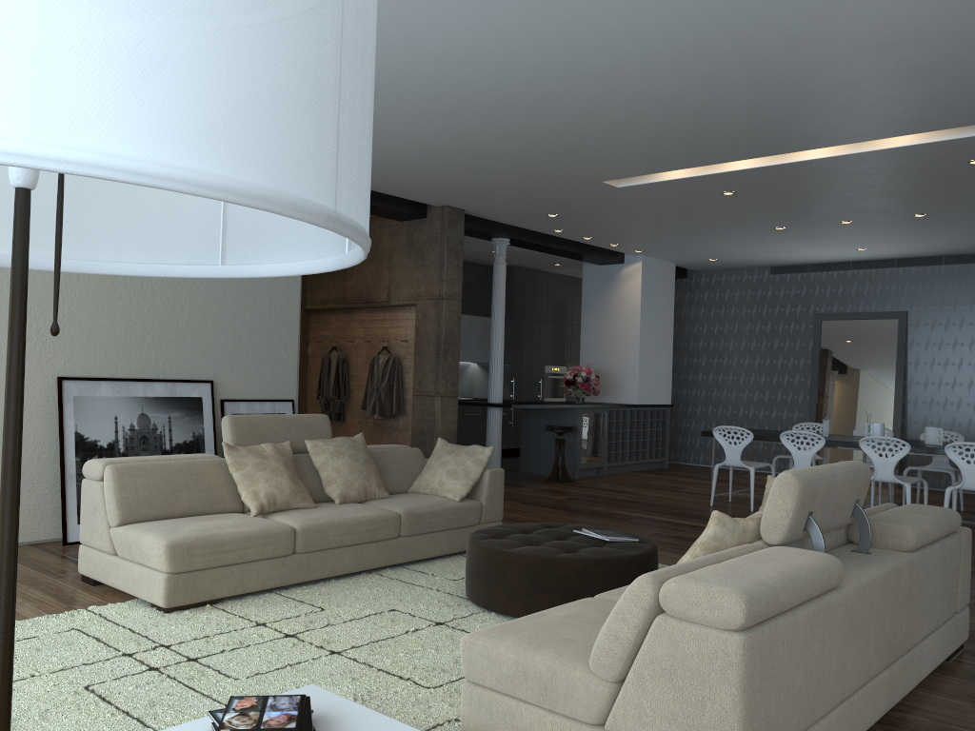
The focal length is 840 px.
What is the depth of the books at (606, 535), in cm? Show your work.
Edges: (574, 531), (638, 539)
Real span ≈ 35.8 cm
Span in pixels = √((638 - 574)² + (539 - 531)²) = 64 px
Distance = focal length · real span / span in pixels = 840 · 35.8 / 64 = 469.9 cm
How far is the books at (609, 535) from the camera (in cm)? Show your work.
Edges: (573, 531), (638, 539)
Real span ≈ 36.8 cm
Span in pixels = √((638 - 573)² + (539 - 531)²) = 65 px
Distance = focal length · real span / span in pixels = 840 · 36.8 / 65 = 475.6 cm
